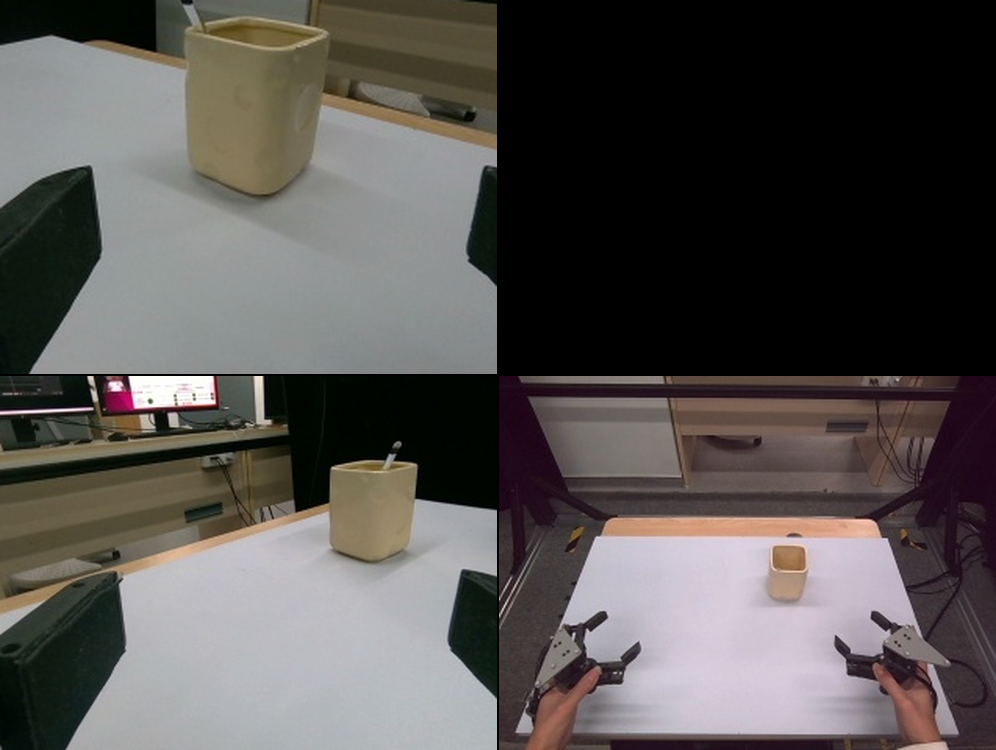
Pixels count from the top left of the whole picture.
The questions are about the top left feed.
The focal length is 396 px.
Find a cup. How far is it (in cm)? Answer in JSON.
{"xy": [254, 104], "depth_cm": 24.3}
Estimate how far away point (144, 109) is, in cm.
41.9
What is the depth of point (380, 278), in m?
0.221
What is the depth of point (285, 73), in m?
0.237
